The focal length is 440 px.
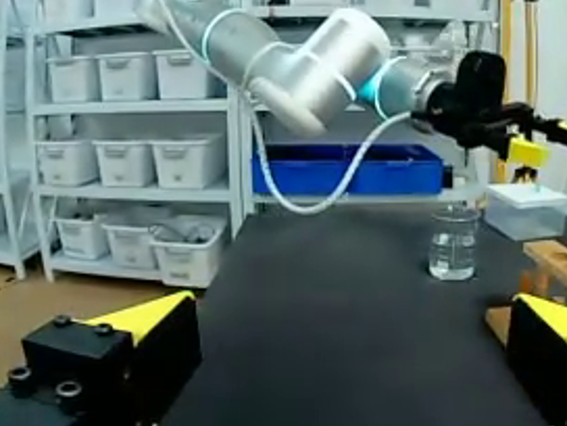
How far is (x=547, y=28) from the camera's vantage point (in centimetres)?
212.5

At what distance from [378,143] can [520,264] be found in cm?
195.7

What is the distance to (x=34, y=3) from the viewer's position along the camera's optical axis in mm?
1920

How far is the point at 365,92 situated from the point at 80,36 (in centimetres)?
231.8

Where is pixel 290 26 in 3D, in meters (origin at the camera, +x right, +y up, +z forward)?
(0.019, 0.985, 2.191)

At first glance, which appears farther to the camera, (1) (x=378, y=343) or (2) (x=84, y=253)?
(2) (x=84, y=253)

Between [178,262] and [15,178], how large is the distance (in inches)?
53.09

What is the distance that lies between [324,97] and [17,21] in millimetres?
2366

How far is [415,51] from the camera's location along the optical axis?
171.2cm

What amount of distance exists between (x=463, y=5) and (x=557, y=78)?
987 millimetres

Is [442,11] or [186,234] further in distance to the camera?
[186,234]

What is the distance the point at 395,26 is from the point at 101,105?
1.548 m

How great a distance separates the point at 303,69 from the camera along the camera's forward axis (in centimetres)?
54.0

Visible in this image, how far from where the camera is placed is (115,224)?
2.243m

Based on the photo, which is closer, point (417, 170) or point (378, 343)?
point (378, 343)

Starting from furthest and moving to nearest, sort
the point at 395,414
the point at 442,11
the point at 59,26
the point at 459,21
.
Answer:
the point at 59,26 → the point at 442,11 → the point at 459,21 → the point at 395,414

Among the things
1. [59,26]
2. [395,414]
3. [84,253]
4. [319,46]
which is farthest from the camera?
[84,253]

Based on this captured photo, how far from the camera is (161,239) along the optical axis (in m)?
2.091

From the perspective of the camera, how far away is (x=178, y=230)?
2.246 metres

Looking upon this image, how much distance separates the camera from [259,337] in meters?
0.423

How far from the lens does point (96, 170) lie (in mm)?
2220

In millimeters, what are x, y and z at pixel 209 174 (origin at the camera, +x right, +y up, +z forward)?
(-358, 179, 2094)

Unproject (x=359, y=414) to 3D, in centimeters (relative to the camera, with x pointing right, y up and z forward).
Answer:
(5.1, -15.3, 30.3)
